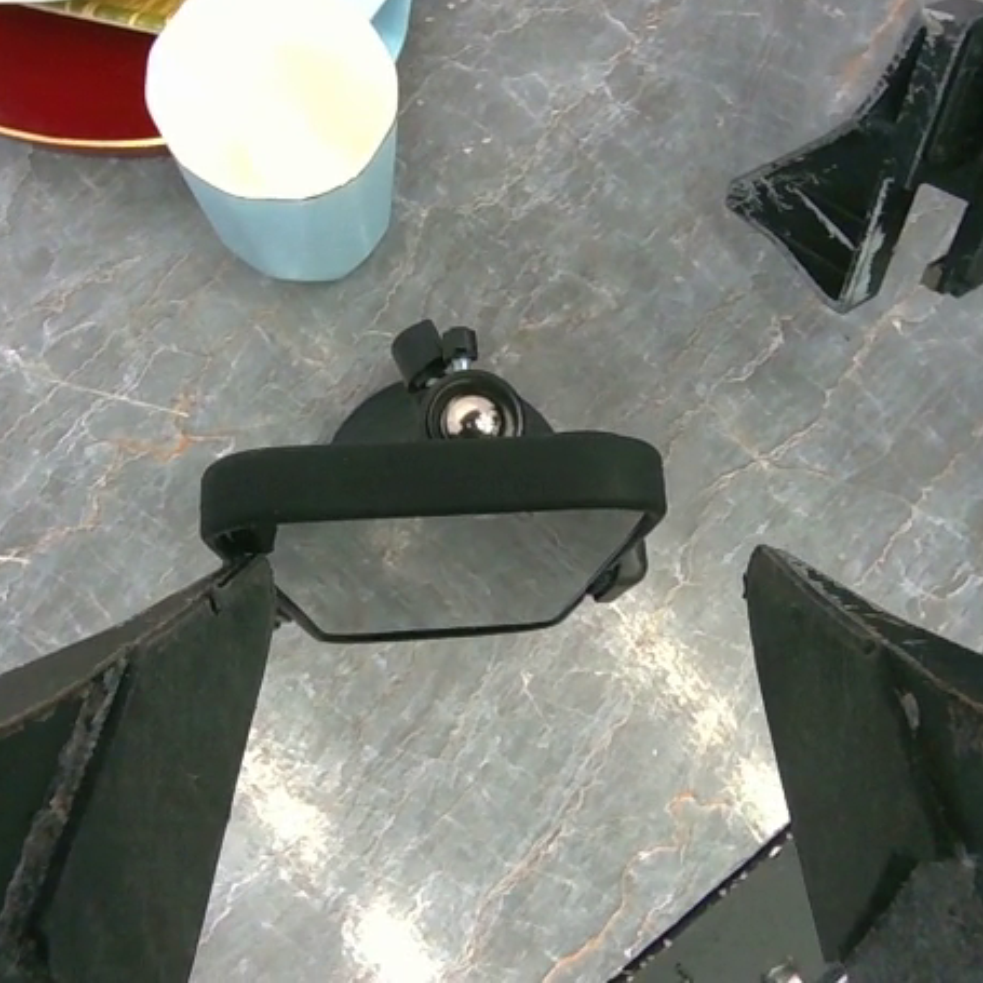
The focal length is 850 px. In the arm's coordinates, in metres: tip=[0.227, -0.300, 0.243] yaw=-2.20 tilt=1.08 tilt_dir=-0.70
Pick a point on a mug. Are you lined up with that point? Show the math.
Mug: at (271, 91)
Where the gripper would land, going straight down: (504, 577)
Error right in the picture ~ -0.069 m
Error up in the picture ~ 0.169 m
Picture right, in the arm's axes = (cos(yaw), sin(yaw)) = (cos(-2.20), sin(-2.20)) = (-0.589, -0.808)
Picture up, in the arm's axes = (-sin(yaw), cos(yaw)) = (0.808, -0.589)
Move = error right * picture right + error up * picture up = -0.069 * (-0.589, -0.808) + 0.169 * (0.808, -0.589) = (0.177, -0.044) m
Target = tip + move = (0.227, -0.300) + (0.177, -0.044) = (0.404, -0.344) m
Length of the move = sqrt(0.177**2 + (-0.044)**2) = 0.182 m
Lined up (within 0.02 m)? 0.182 >= 0.02, so no
